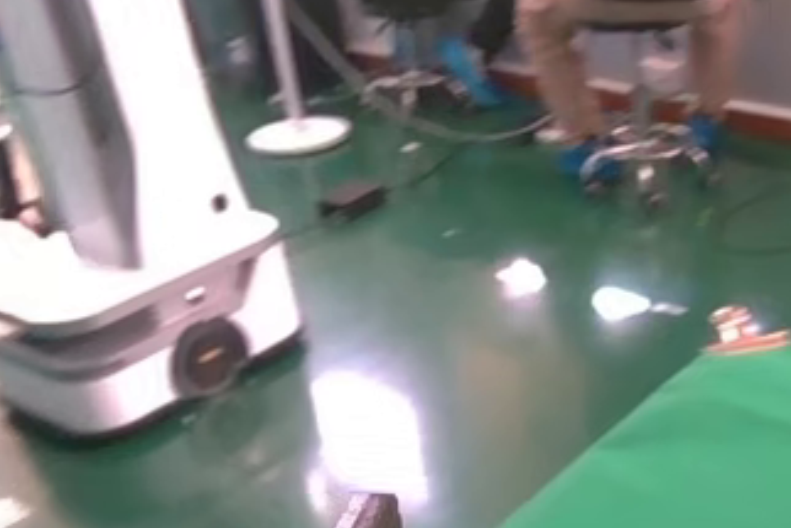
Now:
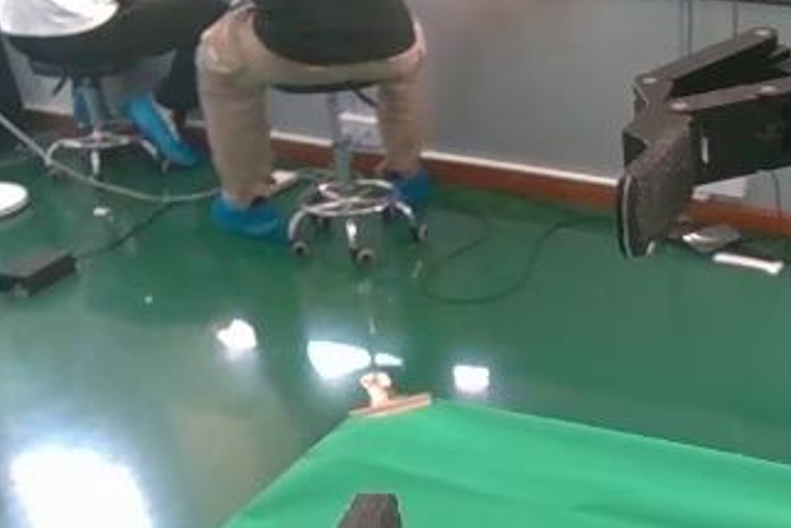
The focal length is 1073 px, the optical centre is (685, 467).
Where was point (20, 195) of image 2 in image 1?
[343, 129]
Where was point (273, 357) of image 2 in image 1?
[561, 297]
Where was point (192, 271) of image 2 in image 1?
[488, 209]
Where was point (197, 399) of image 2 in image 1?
[479, 333]
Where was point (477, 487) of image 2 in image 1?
out of view
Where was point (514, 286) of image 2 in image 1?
out of view
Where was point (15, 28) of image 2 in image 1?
out of view
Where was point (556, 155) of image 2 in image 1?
out of view
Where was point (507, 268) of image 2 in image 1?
out of view
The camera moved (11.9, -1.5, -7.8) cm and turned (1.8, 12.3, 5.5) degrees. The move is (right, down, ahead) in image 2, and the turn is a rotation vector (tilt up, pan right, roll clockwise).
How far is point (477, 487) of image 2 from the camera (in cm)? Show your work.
Match in image 1: out of view, so can't triangulate
Estimated depth ~ 86.5 cm
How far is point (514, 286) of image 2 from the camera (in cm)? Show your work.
Match in image 1: out of view, so can't triangulate
Estimated depth ~ 306.8 cm
